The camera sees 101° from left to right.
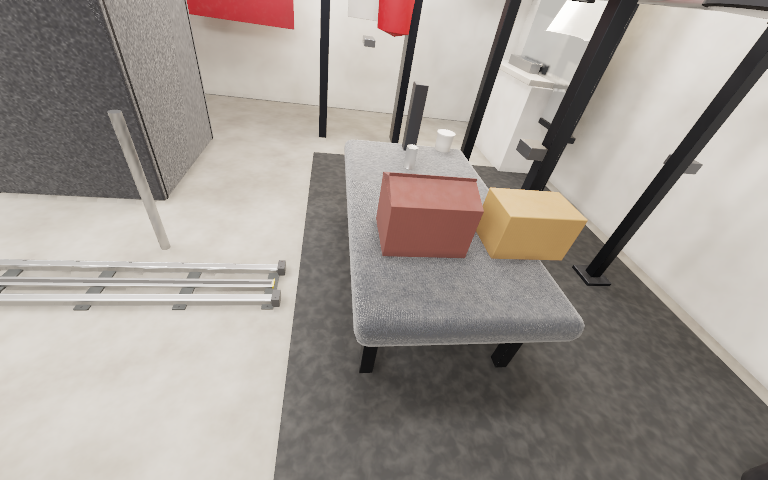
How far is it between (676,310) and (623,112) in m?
1.569

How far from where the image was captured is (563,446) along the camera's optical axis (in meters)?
1.297

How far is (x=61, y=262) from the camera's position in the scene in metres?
1.626

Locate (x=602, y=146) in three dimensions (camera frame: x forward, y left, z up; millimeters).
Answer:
(2745, -1892, 809)

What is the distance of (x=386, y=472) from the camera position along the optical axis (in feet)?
3.747

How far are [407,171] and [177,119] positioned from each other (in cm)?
177.7

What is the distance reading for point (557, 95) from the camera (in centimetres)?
284.2

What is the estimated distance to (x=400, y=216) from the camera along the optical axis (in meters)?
1.140

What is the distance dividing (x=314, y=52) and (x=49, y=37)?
2752 mm

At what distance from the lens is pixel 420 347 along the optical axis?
1.563 meters

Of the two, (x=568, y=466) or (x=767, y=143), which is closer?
(x=568, y=466)

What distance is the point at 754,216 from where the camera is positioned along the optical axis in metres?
1.754

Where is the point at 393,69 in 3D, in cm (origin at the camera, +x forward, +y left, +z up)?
(408.2, -12.2, 219.5)

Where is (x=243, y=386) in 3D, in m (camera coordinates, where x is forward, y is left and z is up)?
(1.317, 0.584, -0.609)

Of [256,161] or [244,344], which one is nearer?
[244,344]

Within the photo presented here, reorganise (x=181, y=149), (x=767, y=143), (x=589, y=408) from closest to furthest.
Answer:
(x=589, y=408) < (x=767, y=143) < (x=181, y=149)

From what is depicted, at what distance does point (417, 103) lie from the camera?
1920 millimetres

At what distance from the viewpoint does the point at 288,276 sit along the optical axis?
1.822 metres

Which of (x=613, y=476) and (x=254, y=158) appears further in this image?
(x=254, y=158)

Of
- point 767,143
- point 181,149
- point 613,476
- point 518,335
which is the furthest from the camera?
point 181,149

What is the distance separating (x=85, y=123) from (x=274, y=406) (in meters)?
1.932

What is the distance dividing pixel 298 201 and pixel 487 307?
1740 millimetres

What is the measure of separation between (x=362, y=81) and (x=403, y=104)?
114.8 centimetres
